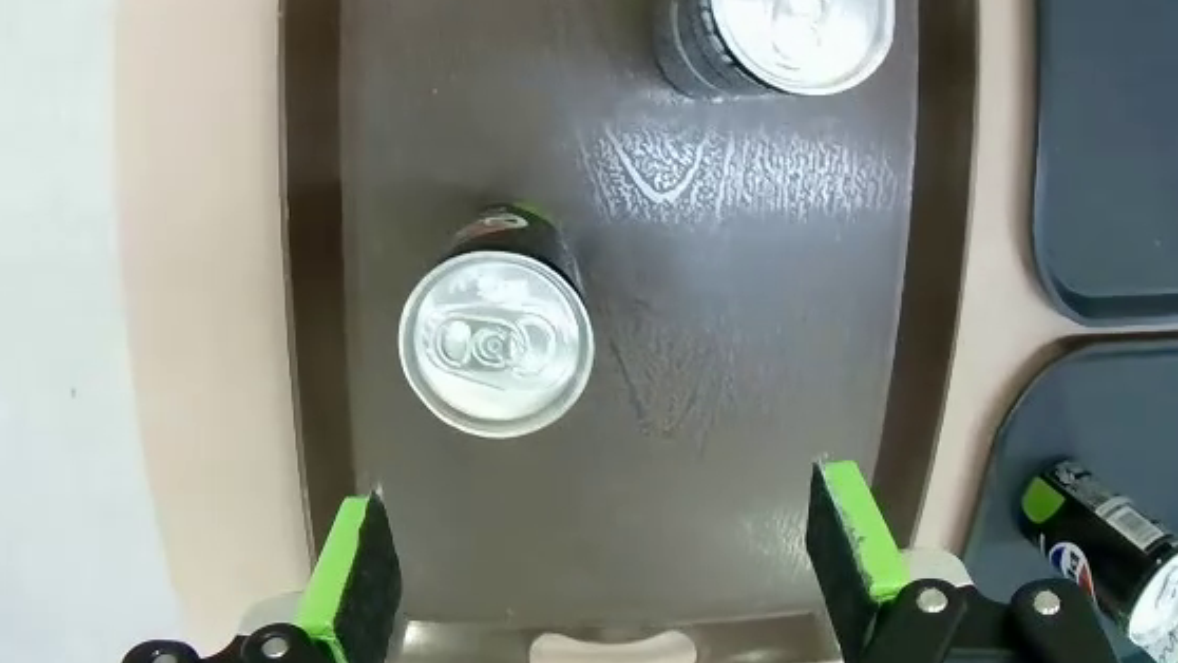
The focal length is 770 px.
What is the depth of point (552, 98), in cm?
30.4
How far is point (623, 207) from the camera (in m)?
0.314
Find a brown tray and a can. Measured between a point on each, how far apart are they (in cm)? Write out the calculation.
Brown tray: at (771, 252), depth ≈ 31.9 cm
Can: at (492, 330), depth ≈ 20.4 cm
Difference across the image ≈ 11.5 cm
Depth difference = 31.9 - 20.4 = 11.5 cm
Total distance = √(difference across the image² + depth difference²) = √(11.5² + 11.5²) = 16.3 cm
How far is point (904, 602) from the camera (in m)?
0.086
